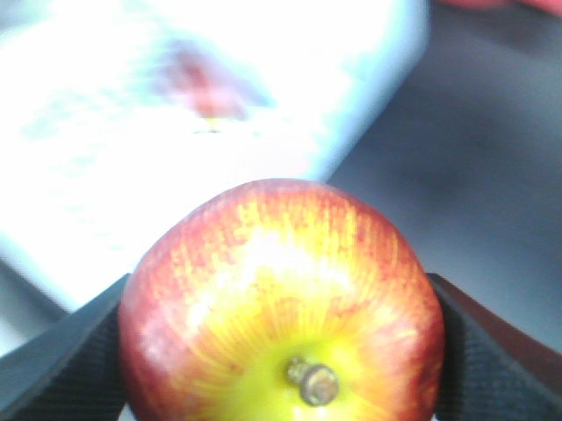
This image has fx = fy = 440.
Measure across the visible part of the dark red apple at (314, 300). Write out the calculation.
Real span: about 7.1 cm
Edge pixels: (122, 300), (436, 300)
Span in pixels = 436 - 122 = 314 px
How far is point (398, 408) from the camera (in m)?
0.083
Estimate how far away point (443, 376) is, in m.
0.071
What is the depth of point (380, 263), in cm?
9.6
